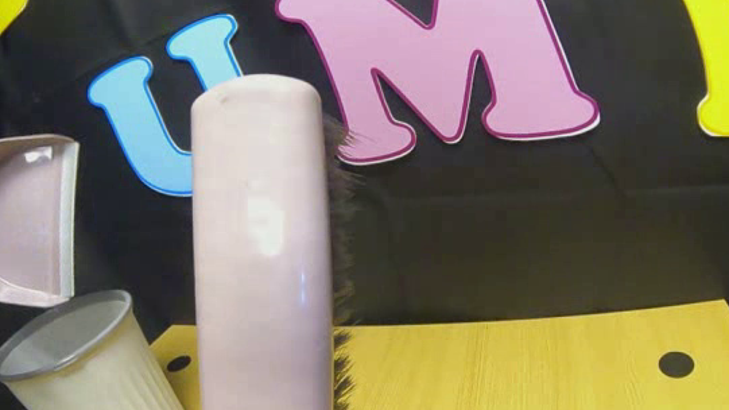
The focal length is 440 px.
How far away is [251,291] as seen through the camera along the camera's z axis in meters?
0.096

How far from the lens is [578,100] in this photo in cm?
50.4

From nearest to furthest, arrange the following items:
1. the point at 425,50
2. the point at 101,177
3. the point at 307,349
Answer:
the point at 307,349 < the point at 425,50 < the point at 101,177

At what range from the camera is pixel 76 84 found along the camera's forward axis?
703mm

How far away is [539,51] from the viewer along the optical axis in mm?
500

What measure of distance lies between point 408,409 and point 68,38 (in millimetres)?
963

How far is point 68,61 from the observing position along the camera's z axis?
0.694 m

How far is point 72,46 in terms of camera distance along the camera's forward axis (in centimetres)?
68.0

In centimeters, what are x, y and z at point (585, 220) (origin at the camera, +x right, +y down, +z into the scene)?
(31.2, 1.0, 55.0)

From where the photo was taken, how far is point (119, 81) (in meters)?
0.674

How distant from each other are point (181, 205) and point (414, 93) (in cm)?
45.1

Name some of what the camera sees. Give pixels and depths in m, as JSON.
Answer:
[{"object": "garbage bin", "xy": [96, 402], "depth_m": 0.350}, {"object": "pink broom", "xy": [260, 318], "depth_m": 0.095}]

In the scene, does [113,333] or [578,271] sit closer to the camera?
[113,333]

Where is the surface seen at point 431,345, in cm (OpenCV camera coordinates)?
(10.7, 22.7, 60.1)

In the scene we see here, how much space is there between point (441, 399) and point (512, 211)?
0.294m

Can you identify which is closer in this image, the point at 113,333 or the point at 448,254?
the point at 113,333

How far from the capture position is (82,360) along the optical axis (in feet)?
1.139

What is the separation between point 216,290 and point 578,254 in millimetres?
586
